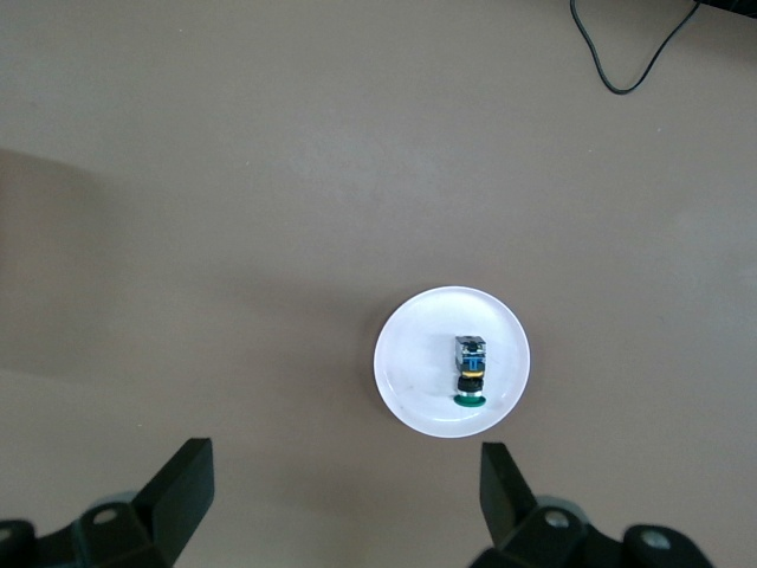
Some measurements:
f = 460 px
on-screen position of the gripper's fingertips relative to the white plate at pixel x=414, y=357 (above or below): Below
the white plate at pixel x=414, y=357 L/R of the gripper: Right
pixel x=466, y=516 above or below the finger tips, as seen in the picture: Below
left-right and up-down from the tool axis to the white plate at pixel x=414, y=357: Right: 54 mm, then down: 72 mm
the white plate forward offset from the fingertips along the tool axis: 383 mm
